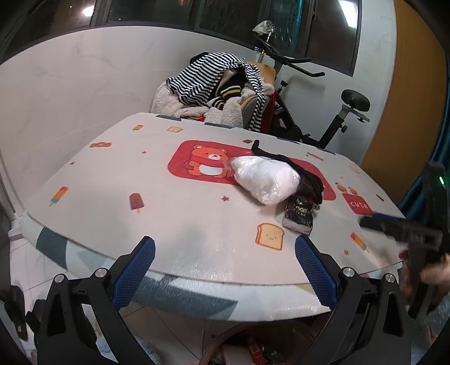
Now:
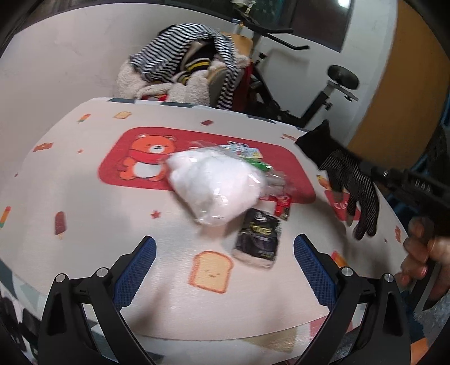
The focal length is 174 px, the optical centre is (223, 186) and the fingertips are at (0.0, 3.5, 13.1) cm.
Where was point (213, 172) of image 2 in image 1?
[269, 168]
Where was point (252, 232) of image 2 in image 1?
[295, 210]
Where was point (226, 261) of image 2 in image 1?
[279, 229]
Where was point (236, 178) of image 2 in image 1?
[285, 172]
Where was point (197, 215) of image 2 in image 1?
[258, 197]
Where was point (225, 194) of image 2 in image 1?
[280, 181]
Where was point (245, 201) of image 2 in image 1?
[291, 188]
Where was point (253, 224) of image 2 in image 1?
[295, 205]
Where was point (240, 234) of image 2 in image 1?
[287, 211]
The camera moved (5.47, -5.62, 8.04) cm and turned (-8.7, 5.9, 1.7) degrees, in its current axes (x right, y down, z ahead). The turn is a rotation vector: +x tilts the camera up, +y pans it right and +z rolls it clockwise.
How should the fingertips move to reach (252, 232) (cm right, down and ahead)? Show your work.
Same point in image 1: (295, 210)
Lens distortion: small
Without the rotation = (295, 210) rotated by (8.7, -5.9, -1.7) degrees = (275, 181)
Shift in y = 181 - 232 = -51 px
Pixels from centre = 181 - 186 = -5 px
Depth = (focal length · move down - pixels from centre · move ahead) / shift = (174 · (-5.62) - (-5) · 8.04) / (-51) = (-977.88 - (-40.2)) / (-51) = -937.68 / (-51) = 18.4 cm
Right of the camera ≈ 3.2 cm
Down from the camera ≈ 5.1 cm
Offset = (right, down, depth) - fingertips = (3.2, 5.1, 18.4) - (0.0, 3.5, 13.1) = (3.2, 1.6, 5.3) cm
Between the fingers? no
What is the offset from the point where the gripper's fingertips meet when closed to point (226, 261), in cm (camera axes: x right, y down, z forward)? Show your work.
Same point in image 1: (279, 229)
Lens distortion: small
Without the rotation = (279, 229) rotated by (8.7, -5.9, -1.7) degrees = (259, 200)
Shift in y = 200 - 261 = -61 px
Pixels from centre = 200 - 186 = 14 px
Depth = (focal length · move down - pixels from centre · move ahead) / shift = (174 · (-5.62) - 14 · 8.04) / (-61) = (-977.88 - 112.56) / (-61) = -1090.44 / (-61) = 17.9 cm
Right of the camera ≈ 0.3 cm
Down from the camera ≈ 8.2 cm
Offset = (right, down, depth) - fingertips = (0.3, 8.2, 17.9) - (0.0, 3.5, 13.1) = (0.3, 4.7, 4.8) cm
Between the fingers? no
